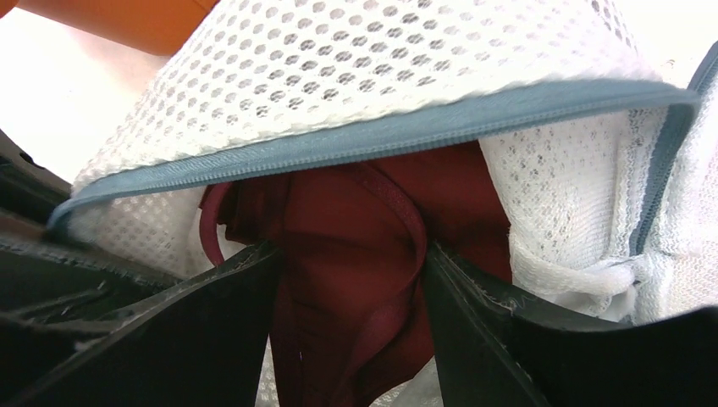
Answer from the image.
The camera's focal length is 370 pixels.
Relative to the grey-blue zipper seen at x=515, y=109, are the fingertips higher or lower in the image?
Lower.
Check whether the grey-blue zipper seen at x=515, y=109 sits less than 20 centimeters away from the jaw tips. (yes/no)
Yes.
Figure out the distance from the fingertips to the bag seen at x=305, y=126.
Approx. 8 centimeters.
